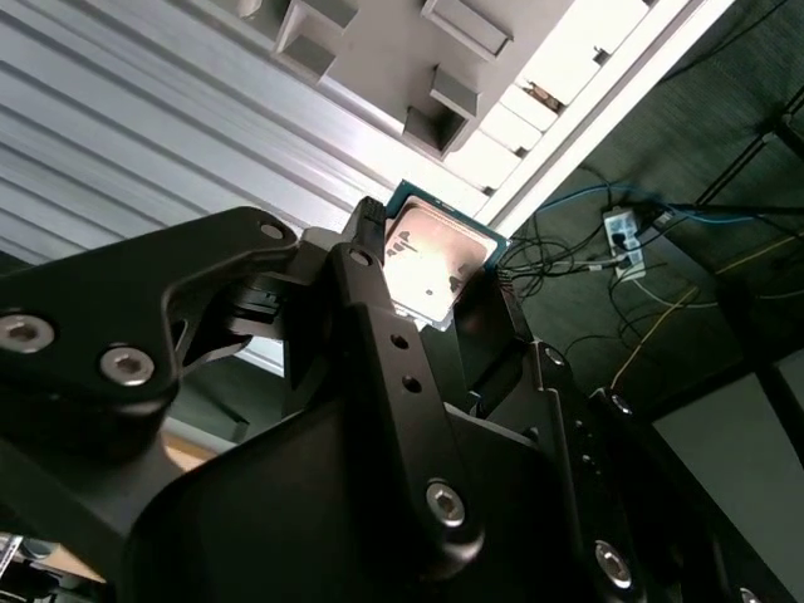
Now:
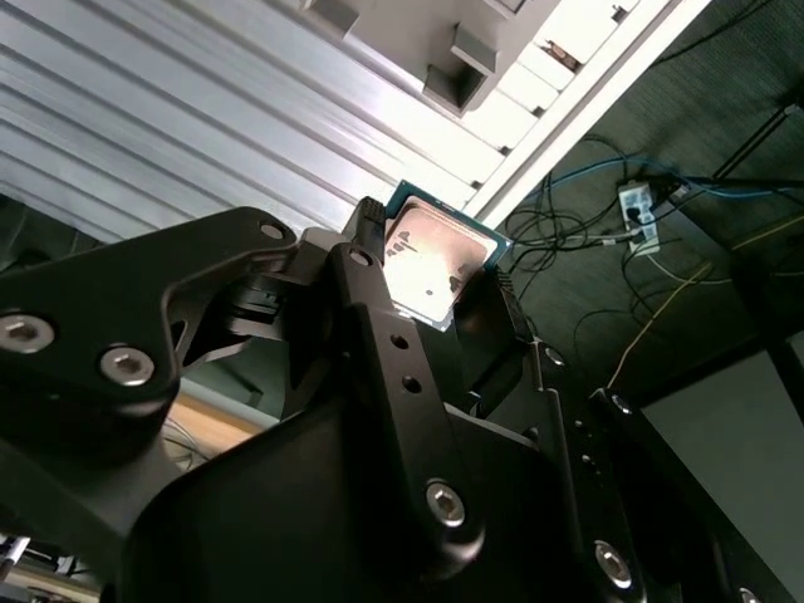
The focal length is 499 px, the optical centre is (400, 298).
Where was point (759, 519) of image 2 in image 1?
[755, 547]
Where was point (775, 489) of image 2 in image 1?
[770, 515]
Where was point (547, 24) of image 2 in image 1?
[528, 66]
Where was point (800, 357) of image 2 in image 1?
[789, 381]
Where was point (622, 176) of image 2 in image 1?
[606, 203]
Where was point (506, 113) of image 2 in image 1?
[489, 154]
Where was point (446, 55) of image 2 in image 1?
[426, 99]
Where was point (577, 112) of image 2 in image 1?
[561, 153]
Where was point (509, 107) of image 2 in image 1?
[491, 147]
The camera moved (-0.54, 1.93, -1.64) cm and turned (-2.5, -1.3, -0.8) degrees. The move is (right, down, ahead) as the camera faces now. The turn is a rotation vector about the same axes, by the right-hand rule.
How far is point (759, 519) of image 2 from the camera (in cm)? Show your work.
Same point in image 1: (755, 547)
Lens distortion: small
Corrected for the turn = (755, 547) rotated by (2.5, 1.3, 0.8) degrees = (761, 529)
Shift in y = 529 − 519 = 10 px
Pixels from centre = 529 − 298 = 231 px
Depth = (focal length × move down − pixels from centre × move ahead) / shift = (499 × 1.93 − 231 × (-1.64)) / 10 = (963.07 − (-378.84)) / 10 = 1341.91 / 10 = 134.2 cm
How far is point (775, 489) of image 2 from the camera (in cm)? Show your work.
Same point in image 1: (770, 515)
Lens distortion: small
Corrected for the turn = (770, 515) rotated by (2.5, 1.3, 0.8) degrees = (778, 498)
Shift in y = 498 − 489 = 9 px, too small to triangulate
Depth ≈ 135.3 cm
